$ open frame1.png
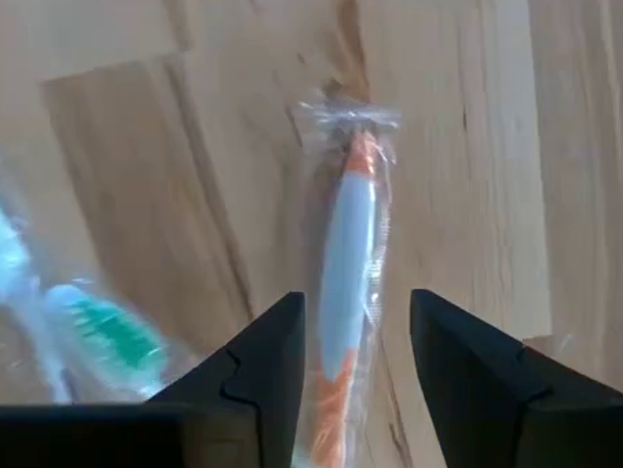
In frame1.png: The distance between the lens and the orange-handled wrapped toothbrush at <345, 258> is 13 cm.
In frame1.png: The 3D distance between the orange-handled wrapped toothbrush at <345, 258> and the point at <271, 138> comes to 4 cm.
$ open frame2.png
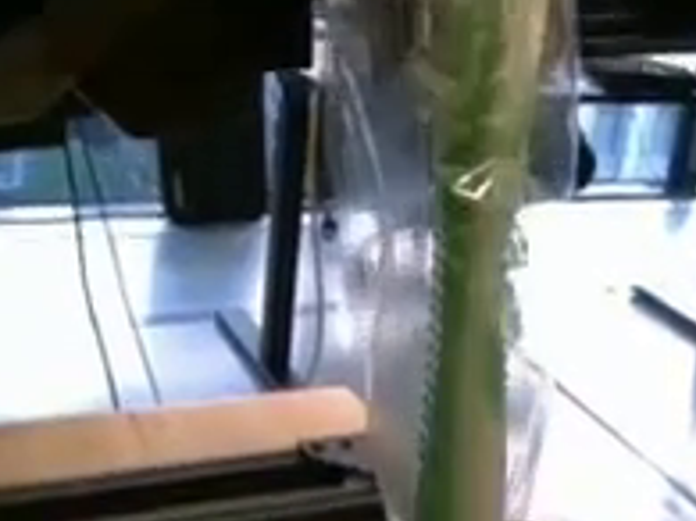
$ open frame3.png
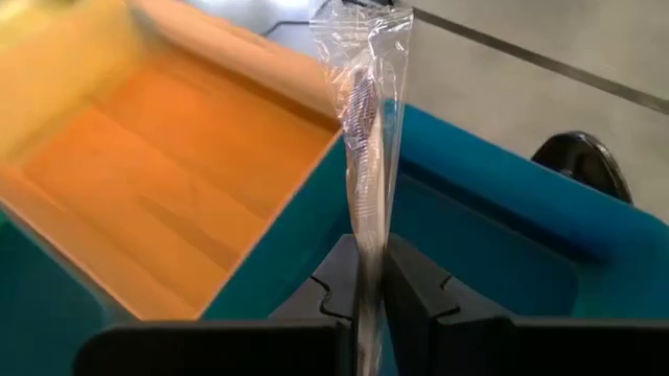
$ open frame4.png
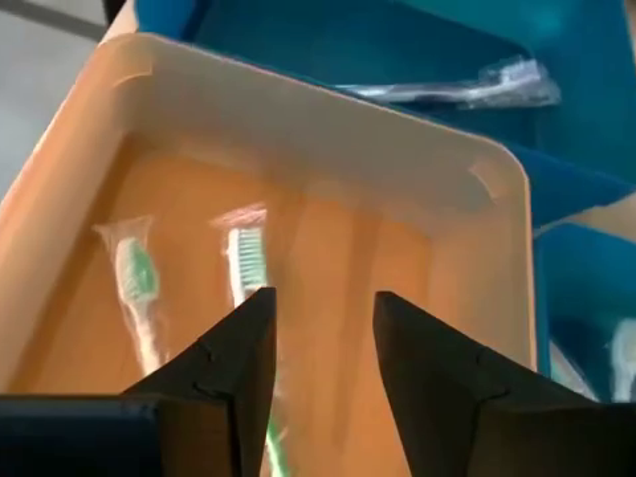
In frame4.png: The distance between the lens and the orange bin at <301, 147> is 22 cm.
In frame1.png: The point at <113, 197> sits 13 cm from the camera.
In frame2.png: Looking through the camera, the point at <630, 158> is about 449 cm away.
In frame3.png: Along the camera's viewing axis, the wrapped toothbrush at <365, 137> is 10 cm out.
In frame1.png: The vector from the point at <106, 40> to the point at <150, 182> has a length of 4 cm.
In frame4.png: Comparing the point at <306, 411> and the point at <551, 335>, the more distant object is the point at <551, 335>.
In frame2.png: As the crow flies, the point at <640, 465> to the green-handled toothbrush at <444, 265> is 270 cm.
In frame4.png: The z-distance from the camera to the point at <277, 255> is 22 cm.
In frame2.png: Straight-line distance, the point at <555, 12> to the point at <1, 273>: 341 cm.
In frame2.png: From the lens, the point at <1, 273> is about 334 cm away.
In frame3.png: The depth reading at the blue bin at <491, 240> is 24 cm.
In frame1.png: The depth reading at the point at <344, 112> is 12 cm.
